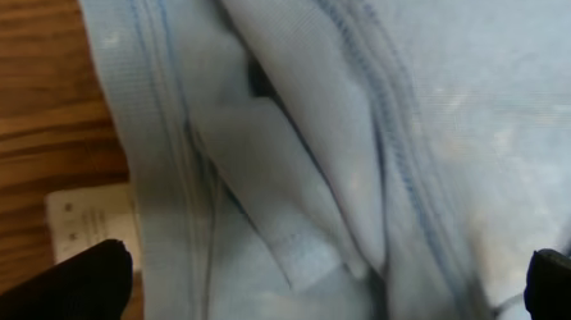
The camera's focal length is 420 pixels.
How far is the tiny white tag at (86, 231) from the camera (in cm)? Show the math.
Real size ≈ 2.3 cm
Endpoints: (52, 236), (136, 226)
Size in the image = √((136 − 52)² + (236 − 226)²) = 85 px
Depth = focal length × real size / size in the image = 420 × 2.3 / 85 = 11.4 cm
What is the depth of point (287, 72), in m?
0.113
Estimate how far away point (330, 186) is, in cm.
11.6
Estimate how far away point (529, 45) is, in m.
0.128
